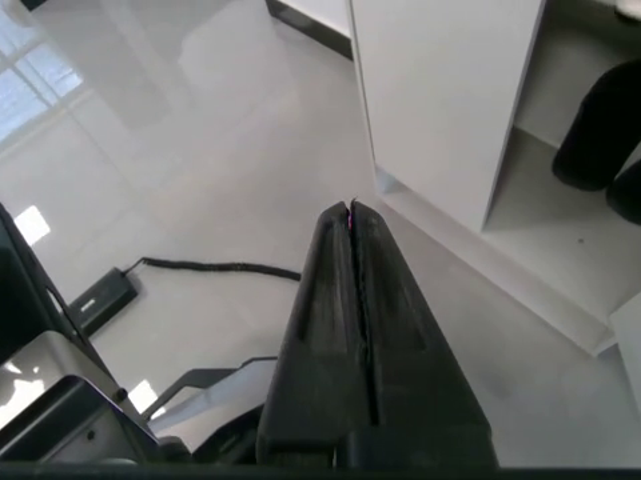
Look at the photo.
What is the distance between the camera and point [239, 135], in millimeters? 1202 mm
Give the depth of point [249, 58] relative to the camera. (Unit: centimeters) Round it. 135 cm
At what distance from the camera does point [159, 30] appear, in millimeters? 1534 mm
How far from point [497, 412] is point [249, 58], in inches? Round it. 47 in
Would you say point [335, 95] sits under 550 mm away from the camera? no
